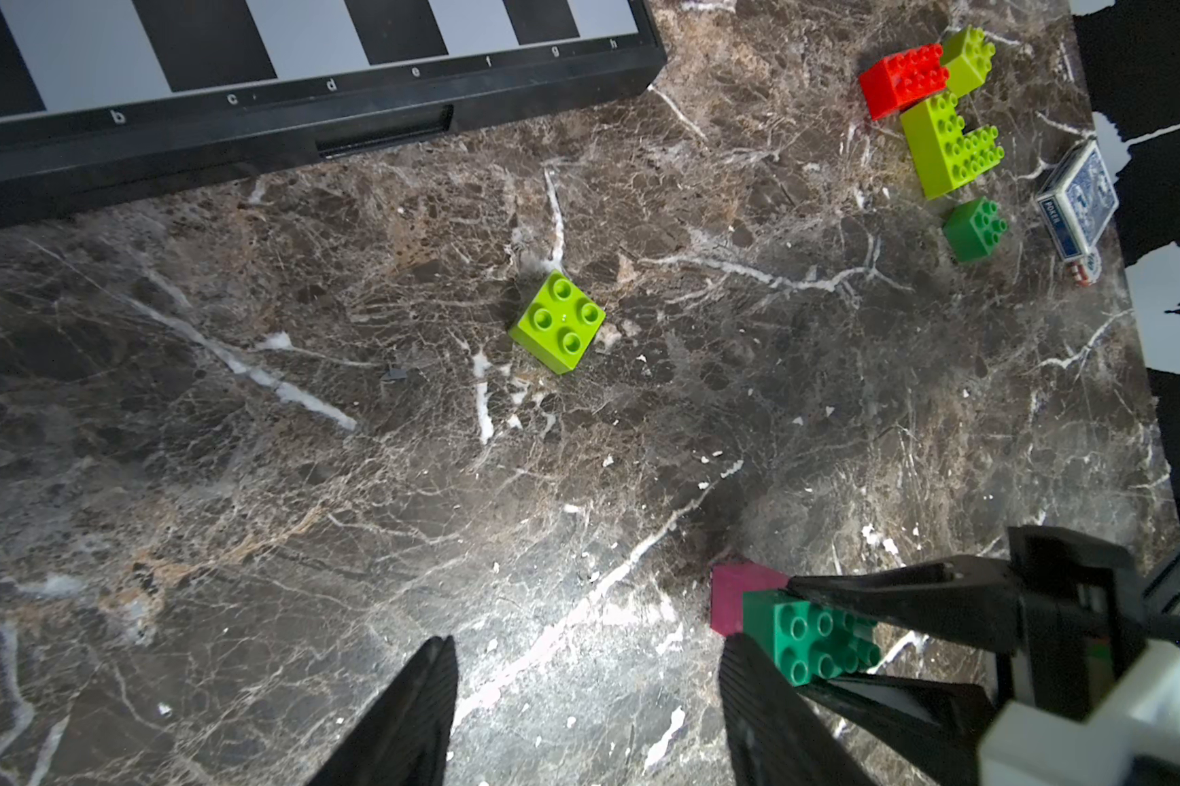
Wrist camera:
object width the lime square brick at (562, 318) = 3cm
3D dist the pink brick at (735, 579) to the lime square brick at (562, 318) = 15cm
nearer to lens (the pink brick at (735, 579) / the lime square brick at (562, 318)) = the lime square brick
